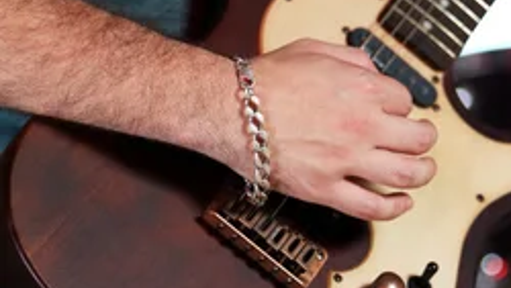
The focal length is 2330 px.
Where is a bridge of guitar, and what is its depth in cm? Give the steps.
Position in the image: (266, 240)
Opposite edges: (213, 201), (315, 276)
Span in the image = √((315 − 213)² + (276 − 201)²) = 127 px
Actual span ≈ 8.5 cm
Depth = focal length × actual span / span in the image = 2330 × 8.5 / 127 = 155.9 cm
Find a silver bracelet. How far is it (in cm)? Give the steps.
Position in the image: (254, 133)
Opposite edges: (240, 56), (264, 203)
Span in the image = √((264 − 240)² + (203 − 56)²) = 149 px
Actual span ≈ 9.7 cm
Depth = focal length × actual span / span in the image = 2330 × 9.7 / 149 = 151.7 cm
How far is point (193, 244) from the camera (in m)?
1.544
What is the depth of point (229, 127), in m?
1.518
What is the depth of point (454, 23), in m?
1.692
